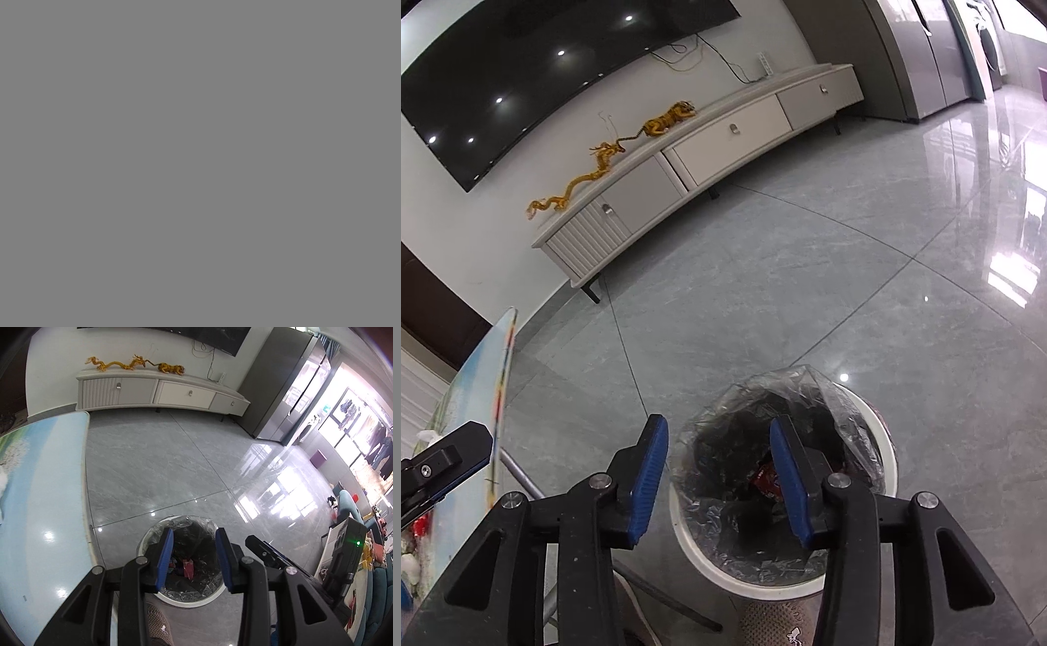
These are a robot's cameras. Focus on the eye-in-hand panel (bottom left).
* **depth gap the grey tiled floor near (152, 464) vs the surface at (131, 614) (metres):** 0.825
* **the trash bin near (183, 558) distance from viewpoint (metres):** 0.485
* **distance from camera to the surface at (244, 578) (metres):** 0.068
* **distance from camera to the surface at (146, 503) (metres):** 0.702
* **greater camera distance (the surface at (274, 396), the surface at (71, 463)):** surface at (274, 396)
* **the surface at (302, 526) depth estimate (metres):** 1.081
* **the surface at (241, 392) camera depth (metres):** 1.617
